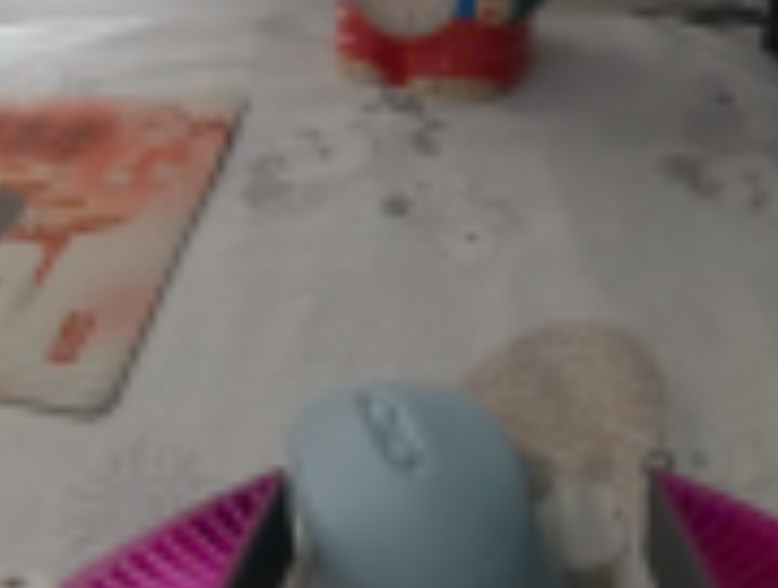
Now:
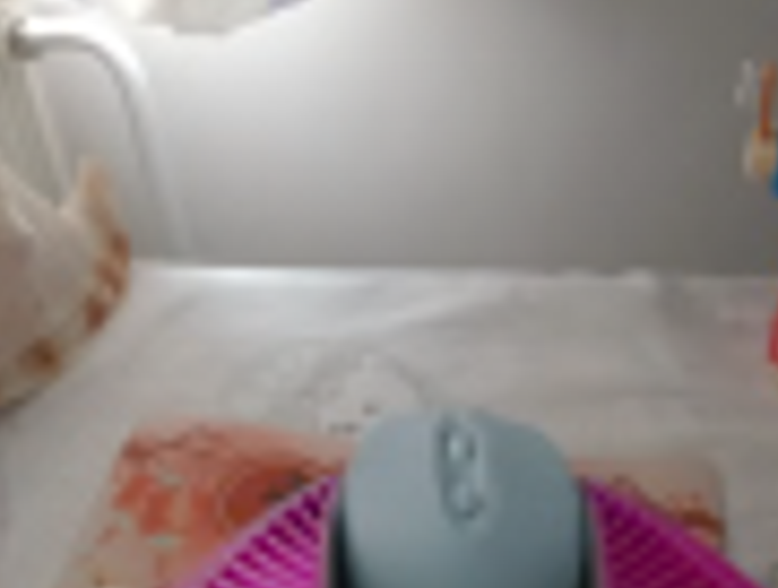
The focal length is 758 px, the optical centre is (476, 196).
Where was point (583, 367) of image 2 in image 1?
[183, 55]
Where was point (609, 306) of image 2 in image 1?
[224, 26]
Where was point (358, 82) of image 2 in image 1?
out of view
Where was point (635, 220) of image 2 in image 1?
hidden
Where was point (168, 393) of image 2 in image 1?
out of view
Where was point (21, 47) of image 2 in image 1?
out of view
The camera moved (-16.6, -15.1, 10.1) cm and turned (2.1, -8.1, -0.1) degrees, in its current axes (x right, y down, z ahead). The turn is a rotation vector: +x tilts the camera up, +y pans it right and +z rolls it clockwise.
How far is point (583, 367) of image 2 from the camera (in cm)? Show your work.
Match in image 1: (183, 55)
Lens distortion: too large to triangulate
Estimated depth ≈ 35.3 cm
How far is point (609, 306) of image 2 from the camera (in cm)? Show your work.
Match in image 1: (224, 26)
Lens distortion: too large to triangulate
Estimated depth ≈ 38.9 cm
